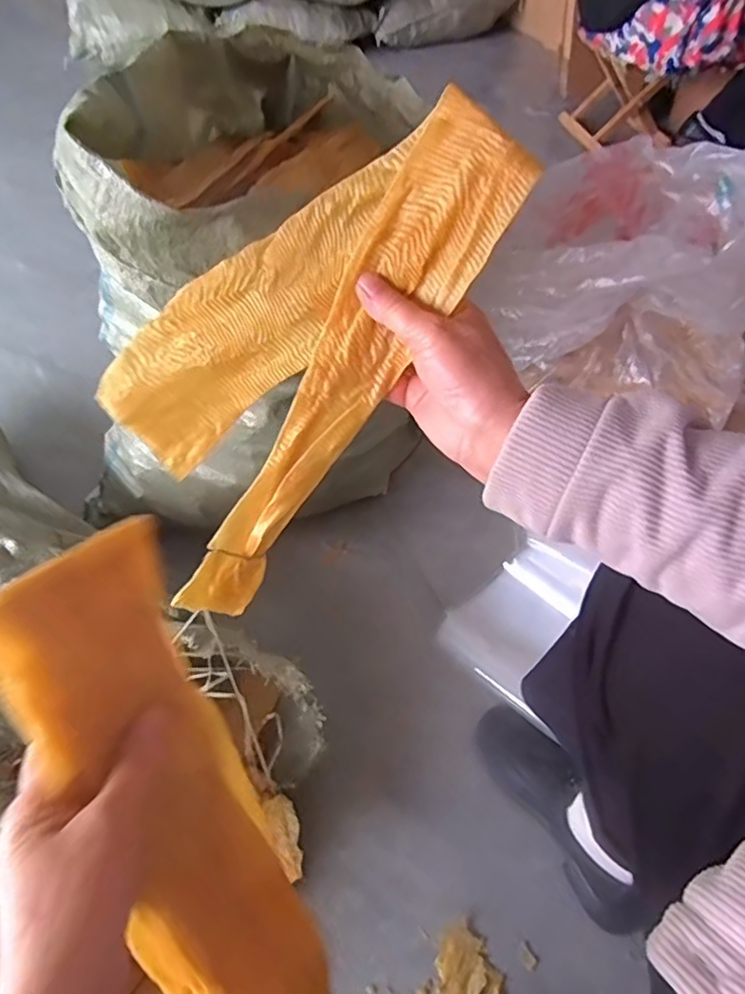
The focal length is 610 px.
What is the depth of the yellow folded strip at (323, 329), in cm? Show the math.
Endpoints: (504, 132), (173, 603)
Physical size ≈ 36.2 cm
Size in the image = sqrt((504 - 173)^2 + (603 - 132)^2) = 576 px
Depth = focal length * physical size / size in the image = 610 * 36.2 / 576 = 38.3 cm
